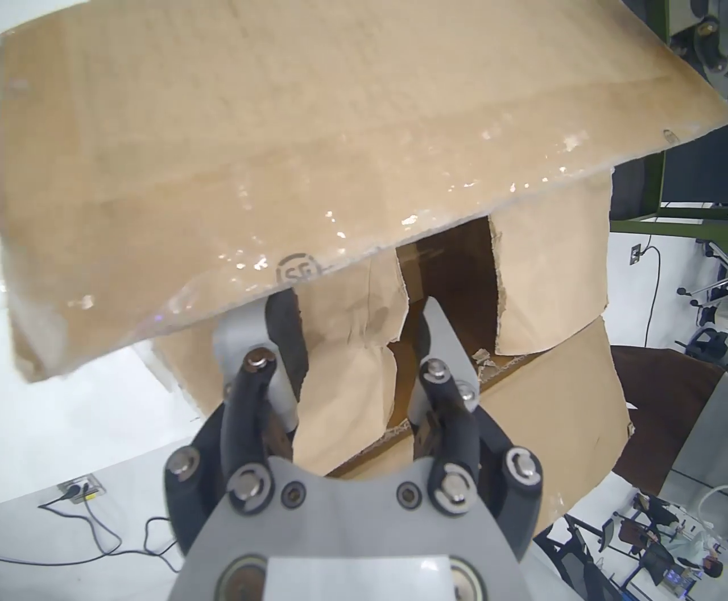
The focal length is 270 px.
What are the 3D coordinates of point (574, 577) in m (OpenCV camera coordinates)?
(0.973, 1.209, 1.041)

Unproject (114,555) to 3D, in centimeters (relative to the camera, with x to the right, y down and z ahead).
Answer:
(-88.9, 93.0, 88.2)

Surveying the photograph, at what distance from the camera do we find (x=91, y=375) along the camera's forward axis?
239 millimetres

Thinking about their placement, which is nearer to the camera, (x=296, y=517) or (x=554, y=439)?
(x=296, y=517)

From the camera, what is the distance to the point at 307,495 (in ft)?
0.184

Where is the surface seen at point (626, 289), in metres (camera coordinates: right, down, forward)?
(1.787, -0.088, 1.674)

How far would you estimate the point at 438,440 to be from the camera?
2.83 inches

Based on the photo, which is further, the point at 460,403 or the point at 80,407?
the point at 80,407

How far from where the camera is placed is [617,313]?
1684mm

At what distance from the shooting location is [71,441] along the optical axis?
9.68 inches

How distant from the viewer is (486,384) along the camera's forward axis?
200 millimetres

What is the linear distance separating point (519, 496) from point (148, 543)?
144.7 centimetres

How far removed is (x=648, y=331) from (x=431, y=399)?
112.79 inches

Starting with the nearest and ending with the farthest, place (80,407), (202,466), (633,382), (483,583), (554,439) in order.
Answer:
(483,583) → (202,466) → (554,439) → (80,407) → (633,382)

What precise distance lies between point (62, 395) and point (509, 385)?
15.48 inches

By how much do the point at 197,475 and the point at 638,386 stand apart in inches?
40.35

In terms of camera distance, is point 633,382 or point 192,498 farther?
point 633,382

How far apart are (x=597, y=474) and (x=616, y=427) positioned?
1.87 inches

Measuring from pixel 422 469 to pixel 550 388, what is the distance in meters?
0.209

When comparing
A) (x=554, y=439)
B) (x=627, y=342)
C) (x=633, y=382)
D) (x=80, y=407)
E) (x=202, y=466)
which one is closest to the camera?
(x=202, y=466)

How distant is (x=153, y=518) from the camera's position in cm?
90.9

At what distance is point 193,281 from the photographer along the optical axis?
71mm

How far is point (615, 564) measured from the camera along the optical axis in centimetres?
206.1
